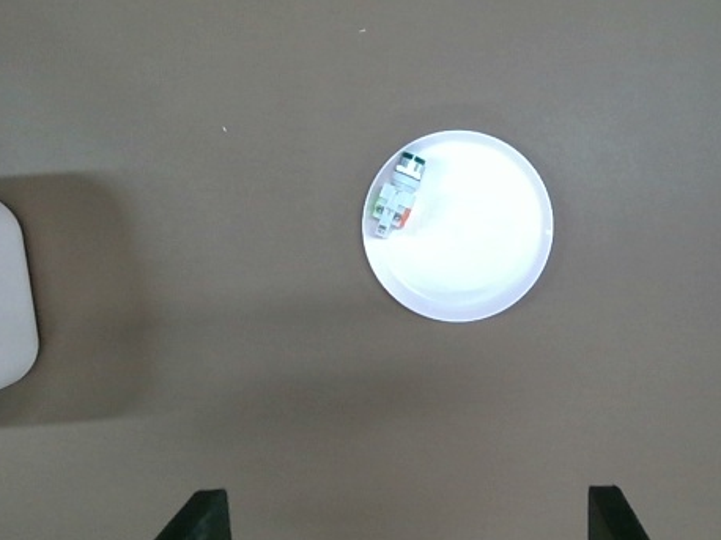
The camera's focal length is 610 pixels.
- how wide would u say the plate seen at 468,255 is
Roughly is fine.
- 18 cm.
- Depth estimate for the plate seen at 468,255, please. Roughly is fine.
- 61 cm.
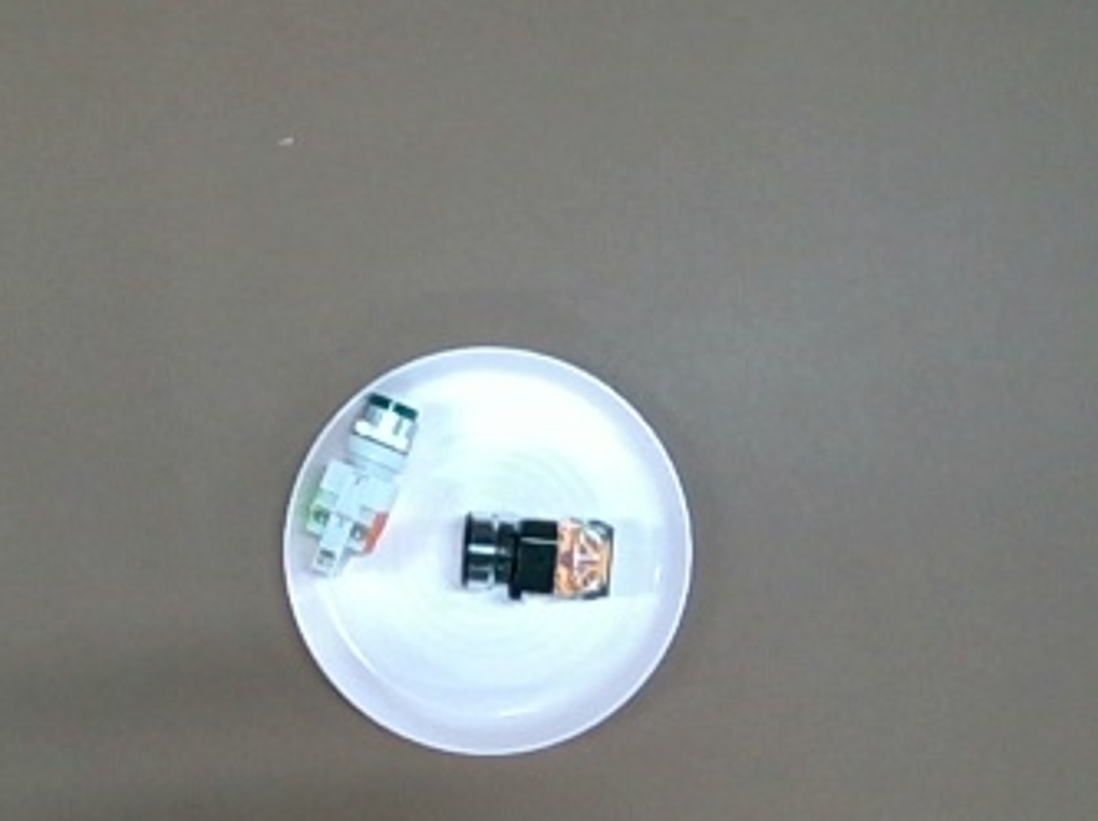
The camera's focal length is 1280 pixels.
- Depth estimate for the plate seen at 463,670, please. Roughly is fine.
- 60 cm.
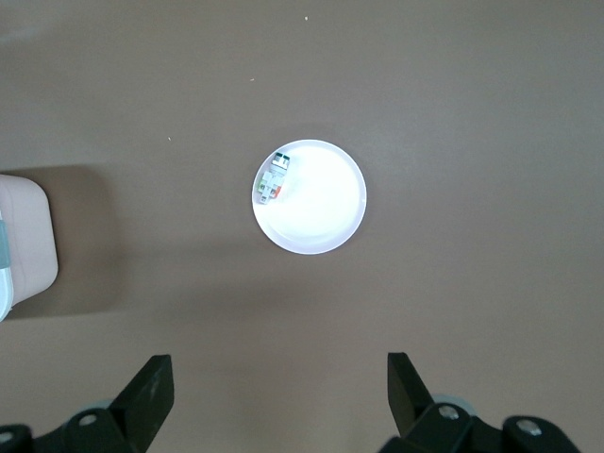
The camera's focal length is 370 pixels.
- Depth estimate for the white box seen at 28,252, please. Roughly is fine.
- 54 cm.
